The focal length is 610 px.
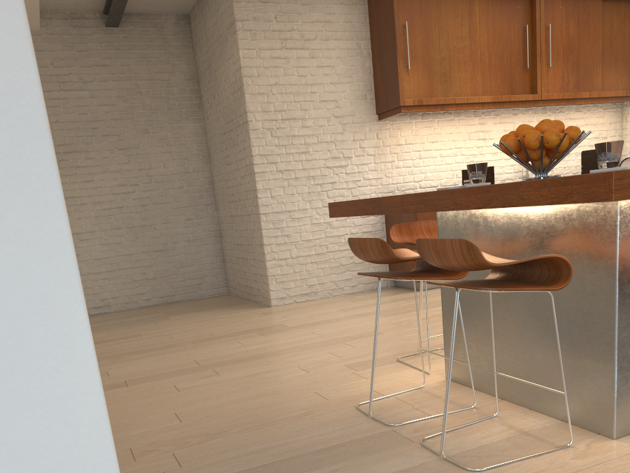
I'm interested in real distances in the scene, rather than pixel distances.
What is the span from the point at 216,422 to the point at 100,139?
15.9ft

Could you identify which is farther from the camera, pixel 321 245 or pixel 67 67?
pixel 67 67

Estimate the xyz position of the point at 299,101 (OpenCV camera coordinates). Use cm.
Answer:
(-14, -122, 603)

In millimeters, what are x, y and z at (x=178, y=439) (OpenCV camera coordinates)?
(-591, 862, 2524)

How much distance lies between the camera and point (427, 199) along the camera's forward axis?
7.51ft

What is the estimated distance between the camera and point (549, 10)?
6.64 m

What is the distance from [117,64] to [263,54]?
190cm

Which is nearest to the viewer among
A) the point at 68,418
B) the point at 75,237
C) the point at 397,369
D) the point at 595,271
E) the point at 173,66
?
the point at 68,418

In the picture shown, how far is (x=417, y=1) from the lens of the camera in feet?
19.8

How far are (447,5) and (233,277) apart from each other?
3.46 meters

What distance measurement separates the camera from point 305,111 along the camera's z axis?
238 inches

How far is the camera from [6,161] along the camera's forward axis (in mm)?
1177

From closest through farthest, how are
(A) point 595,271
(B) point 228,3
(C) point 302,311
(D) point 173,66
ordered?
(A) point 595,271 < (C) point 302,311 < (B) point 228,3 < (D) point 173,66

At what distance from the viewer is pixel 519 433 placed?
2.20m

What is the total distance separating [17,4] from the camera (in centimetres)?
119

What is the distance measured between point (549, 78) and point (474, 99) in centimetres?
99

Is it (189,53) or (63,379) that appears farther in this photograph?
(189,53)

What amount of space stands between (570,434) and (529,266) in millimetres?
604

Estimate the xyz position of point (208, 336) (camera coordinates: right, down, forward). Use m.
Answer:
(-0.84, 0.78, 4.77)

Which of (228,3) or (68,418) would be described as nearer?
(68,418)

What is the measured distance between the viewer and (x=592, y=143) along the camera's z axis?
750 cm

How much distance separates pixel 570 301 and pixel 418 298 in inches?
132

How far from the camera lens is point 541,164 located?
2.47 meters
